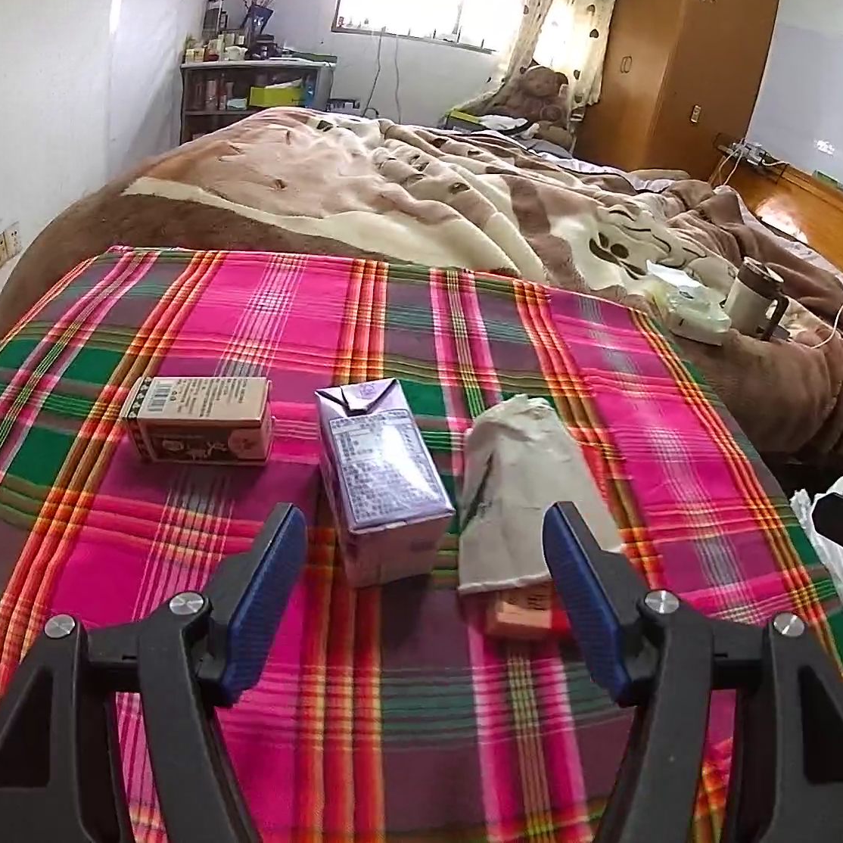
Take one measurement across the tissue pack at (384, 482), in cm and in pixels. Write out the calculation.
Real size ~ 8.1 cm
Edge pixels: (359, 384), (408, 576)
Size in pixels = sqrt((408 - 359)**2 + (576 - 384)**2) = 198 px
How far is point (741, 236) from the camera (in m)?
1.103
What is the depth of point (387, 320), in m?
0.334
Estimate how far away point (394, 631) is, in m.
0.167
